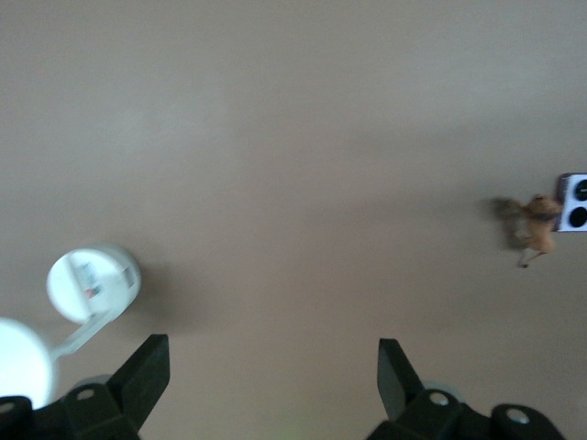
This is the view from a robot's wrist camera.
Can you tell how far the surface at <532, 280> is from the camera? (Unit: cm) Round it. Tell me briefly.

The depth of the surface at <532, 280> is 55 cm.

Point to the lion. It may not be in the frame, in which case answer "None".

<536, 225>

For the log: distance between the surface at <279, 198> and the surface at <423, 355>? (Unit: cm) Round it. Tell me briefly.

The distance separating the surface at <279, 198> and the surface at <423, 355> is roughly 35 cm.

